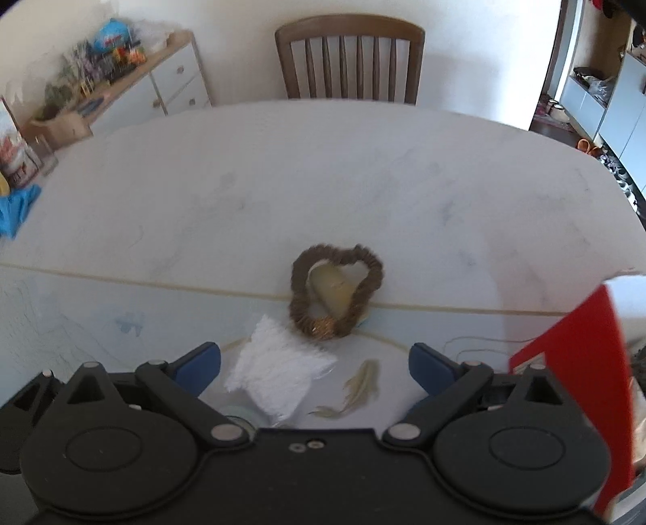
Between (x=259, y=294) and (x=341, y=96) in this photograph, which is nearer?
(x=259, y=294)

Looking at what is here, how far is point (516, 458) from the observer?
0.04m

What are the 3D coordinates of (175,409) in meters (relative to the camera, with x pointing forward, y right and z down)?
(0.062, -0.034, 0.033)

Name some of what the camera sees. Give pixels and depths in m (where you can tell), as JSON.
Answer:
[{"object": "wooden chair", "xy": [359, 67], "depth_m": 0.807}, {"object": "brown hair tie", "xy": [337, 297]}, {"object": "red box", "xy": [582, 384]}, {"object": "blue cloth", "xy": [16, 210]}, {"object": "marble table", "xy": [323, 182], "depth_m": 0.281}, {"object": "packet", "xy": [279, 378], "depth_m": 0.175}]

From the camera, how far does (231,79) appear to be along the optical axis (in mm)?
923

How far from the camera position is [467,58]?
2.416ft

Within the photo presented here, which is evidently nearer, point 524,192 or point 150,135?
point 524,192

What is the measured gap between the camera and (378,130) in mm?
322

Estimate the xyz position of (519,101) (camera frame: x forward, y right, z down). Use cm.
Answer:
(81.8, 78.3, -67.1)

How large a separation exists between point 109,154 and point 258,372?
452 mm

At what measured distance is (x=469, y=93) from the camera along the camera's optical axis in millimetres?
857

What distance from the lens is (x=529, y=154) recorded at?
292 millimetres

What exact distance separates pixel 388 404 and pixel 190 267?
7.49 inches

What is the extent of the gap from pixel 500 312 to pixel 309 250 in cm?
15.3

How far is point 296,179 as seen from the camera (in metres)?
0.29

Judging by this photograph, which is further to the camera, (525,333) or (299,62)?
(299,62)

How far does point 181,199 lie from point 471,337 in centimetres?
30.1

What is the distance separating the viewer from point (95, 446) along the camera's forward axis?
0.04m
